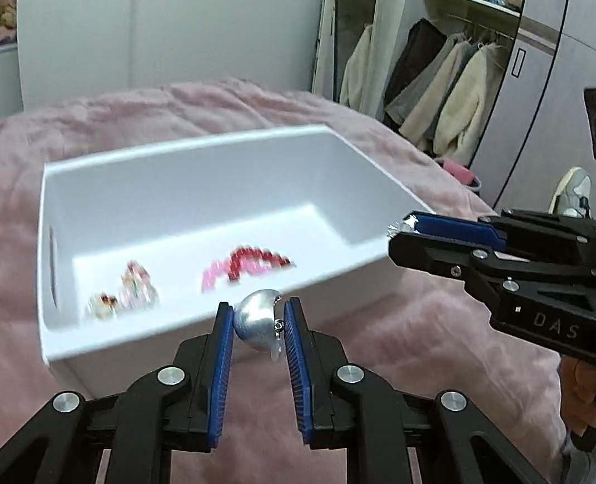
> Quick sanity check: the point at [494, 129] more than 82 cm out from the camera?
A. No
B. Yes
B
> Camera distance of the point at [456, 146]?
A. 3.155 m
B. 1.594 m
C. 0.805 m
B
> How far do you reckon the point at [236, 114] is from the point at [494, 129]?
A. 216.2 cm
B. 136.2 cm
B
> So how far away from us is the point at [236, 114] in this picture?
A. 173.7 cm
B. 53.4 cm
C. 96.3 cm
B
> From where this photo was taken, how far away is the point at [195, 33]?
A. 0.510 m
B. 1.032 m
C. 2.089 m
B
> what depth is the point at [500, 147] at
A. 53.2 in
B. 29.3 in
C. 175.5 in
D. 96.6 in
A
